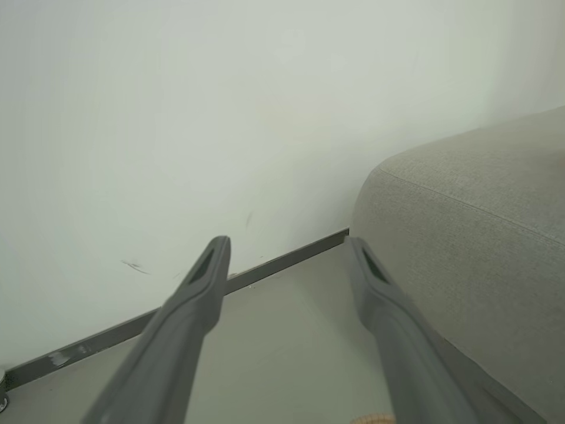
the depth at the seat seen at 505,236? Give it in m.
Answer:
0.351
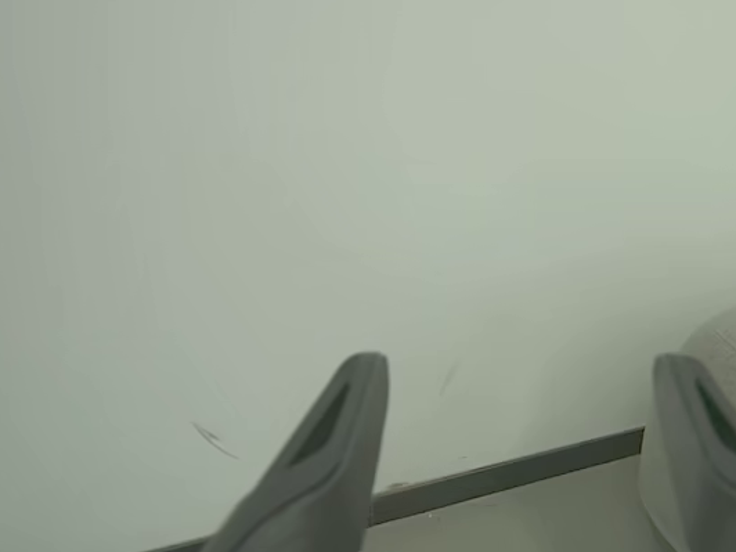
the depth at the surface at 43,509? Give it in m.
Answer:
0.776
